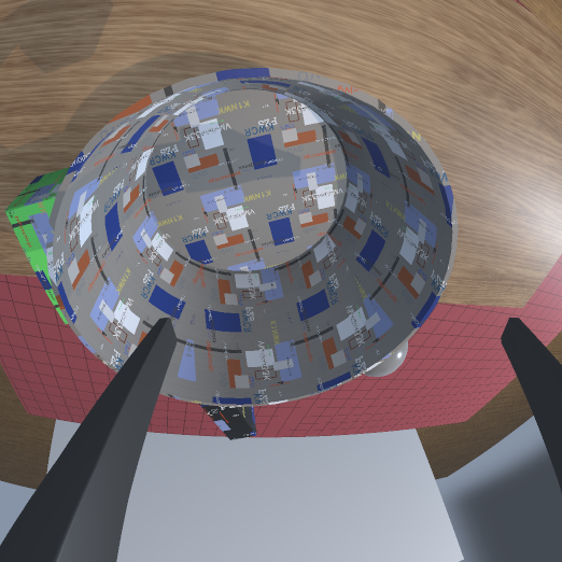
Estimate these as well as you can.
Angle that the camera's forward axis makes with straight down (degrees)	41°
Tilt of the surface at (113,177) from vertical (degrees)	12°
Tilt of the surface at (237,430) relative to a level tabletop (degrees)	0°
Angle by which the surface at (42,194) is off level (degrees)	89°
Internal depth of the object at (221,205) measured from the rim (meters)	0.097 m
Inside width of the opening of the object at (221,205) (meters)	0.166 m
